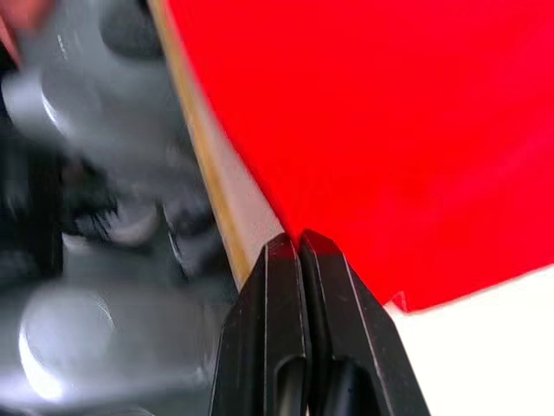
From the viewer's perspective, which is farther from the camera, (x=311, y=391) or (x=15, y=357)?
(x=15, y=357)

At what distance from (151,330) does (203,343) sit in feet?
0.182

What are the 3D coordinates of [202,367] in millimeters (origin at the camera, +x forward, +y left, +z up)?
(305, 68, -146)

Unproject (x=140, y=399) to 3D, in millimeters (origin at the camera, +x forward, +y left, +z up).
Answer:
(275, 112, -158)

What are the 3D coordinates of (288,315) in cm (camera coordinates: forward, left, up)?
(6.1, -0.2, -2.0)

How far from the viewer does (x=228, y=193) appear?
6.25 inches

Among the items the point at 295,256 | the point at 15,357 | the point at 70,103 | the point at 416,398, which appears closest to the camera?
the point at 416,398

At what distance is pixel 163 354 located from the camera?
27.9 cm

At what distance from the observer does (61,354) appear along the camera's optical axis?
0.233m

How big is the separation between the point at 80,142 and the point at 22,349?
0.200 meters

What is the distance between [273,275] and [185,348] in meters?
0.266

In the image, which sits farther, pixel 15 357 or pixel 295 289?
pixel 15 357

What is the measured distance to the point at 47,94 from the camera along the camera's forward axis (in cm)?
31.0

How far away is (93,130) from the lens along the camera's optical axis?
0.348 meters

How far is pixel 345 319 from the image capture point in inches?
2.41

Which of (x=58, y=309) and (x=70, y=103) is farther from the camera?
(x=70, y=103)

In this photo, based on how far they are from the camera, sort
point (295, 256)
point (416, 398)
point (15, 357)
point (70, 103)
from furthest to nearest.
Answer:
point (70, 103) > point (15, 357) > point (295, 256) > point (416, 398)

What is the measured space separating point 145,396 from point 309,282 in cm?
27.5

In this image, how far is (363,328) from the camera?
6.0 cm

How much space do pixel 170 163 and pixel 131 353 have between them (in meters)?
0.278

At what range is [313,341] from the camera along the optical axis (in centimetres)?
6.0

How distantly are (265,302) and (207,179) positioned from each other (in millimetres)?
112

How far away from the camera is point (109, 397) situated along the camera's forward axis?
24.7 cm
